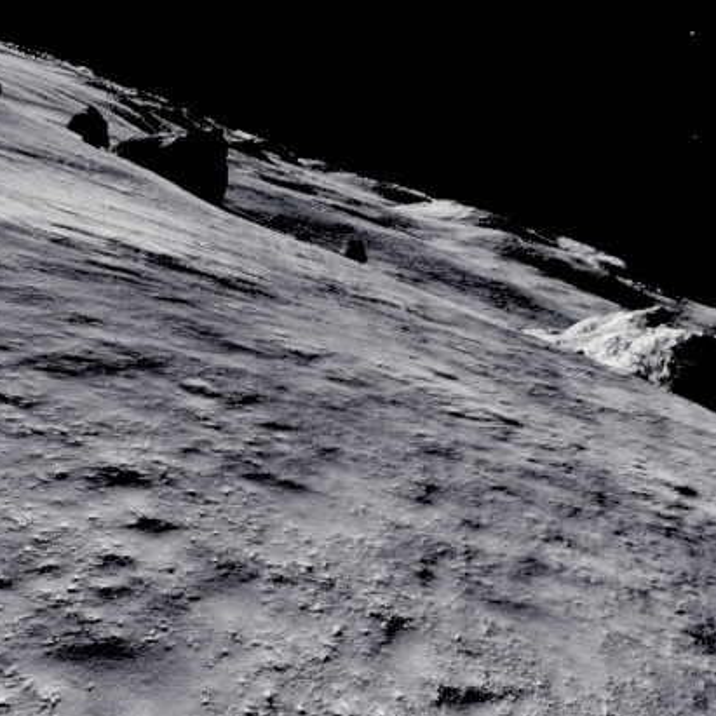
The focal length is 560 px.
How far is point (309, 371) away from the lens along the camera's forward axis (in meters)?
14.7

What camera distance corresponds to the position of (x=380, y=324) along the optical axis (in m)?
23.1

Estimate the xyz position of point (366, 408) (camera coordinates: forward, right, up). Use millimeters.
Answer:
(13825, 190, -1229)

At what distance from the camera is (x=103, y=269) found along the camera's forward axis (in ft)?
52.6

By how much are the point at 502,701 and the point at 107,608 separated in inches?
182

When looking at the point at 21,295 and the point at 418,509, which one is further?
the point at 21,295

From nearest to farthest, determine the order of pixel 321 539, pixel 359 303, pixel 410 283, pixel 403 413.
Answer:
pixel 321 539, pixel 403 413, pixel 359 303, pixel 410 283

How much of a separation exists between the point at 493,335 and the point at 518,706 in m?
24.9

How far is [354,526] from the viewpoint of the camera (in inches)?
349

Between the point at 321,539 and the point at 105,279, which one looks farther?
the point at 105,279

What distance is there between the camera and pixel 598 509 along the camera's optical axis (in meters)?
13.6

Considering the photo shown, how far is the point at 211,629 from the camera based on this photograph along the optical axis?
6.00 m

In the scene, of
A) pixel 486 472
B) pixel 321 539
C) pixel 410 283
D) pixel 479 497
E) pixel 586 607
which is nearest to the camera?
pixel 321 539

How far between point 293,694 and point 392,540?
11.4 ft

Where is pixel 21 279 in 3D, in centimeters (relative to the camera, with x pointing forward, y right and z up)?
(1287, -808, 189)

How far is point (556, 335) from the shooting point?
53.3 meters

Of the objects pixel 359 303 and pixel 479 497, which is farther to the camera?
pixel 359 303

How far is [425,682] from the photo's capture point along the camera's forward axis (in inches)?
259

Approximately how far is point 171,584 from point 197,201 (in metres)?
37.4

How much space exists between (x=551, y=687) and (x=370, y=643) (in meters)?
2.48

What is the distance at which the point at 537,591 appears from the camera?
9267 mm

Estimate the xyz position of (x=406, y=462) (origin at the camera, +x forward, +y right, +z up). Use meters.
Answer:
(11.83, 1.00, -2.17)

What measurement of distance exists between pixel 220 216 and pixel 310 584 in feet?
101
